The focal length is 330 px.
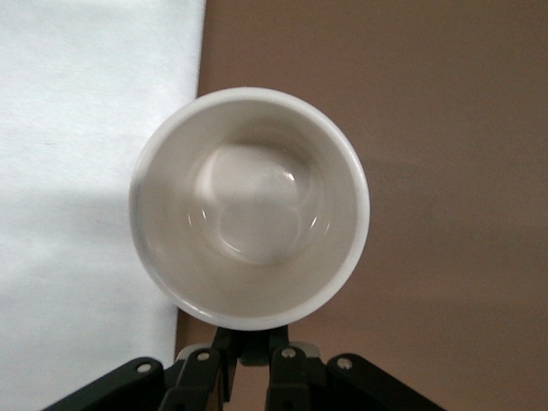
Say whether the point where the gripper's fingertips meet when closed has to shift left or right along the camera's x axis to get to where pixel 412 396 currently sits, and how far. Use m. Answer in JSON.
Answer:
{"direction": "right", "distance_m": 0.049}

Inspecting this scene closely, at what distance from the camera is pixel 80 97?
23.0 cm

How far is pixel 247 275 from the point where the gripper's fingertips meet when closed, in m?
0.027

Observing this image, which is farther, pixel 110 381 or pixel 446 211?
pixel 446 211

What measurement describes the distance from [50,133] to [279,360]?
0.730 feet

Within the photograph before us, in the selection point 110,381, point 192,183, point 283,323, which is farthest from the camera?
point 192,183

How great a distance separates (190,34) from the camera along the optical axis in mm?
231

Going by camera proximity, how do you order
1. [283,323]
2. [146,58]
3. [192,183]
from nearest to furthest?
1. [283,323]
2. [192,183]
3. [146,58]

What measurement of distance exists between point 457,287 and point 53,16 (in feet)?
1.131

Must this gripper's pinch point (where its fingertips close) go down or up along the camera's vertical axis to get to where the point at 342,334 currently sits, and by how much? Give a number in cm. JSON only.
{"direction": "down", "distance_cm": 3.2}

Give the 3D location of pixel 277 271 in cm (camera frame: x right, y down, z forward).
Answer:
(0.1, 3.6, 18.4)

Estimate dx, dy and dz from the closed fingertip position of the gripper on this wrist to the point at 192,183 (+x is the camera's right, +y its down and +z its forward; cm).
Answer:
(-3.4, -7.2, 1.4)

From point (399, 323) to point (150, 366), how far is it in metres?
0.188

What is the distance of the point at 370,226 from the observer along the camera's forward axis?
23.7 centimetres

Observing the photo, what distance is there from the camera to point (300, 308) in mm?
130

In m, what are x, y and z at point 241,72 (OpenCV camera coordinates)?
(-0.024, -0.095, 0.233)

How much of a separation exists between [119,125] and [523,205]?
29.7cm

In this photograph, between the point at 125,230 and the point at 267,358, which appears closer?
the point at 267,358

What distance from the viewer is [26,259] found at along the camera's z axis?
0.231m

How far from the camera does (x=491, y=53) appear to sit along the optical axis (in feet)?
0.779

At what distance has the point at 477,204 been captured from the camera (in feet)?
0.785

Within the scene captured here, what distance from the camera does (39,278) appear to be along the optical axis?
23.1 cm

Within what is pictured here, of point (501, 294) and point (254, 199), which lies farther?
point (501, 294)

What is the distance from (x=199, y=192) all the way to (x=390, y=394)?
0.133 metres

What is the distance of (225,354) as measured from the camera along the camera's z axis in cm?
12.5

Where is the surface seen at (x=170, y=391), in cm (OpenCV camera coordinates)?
(-2.9, 5.2, 9.2)

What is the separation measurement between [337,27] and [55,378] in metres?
0.320
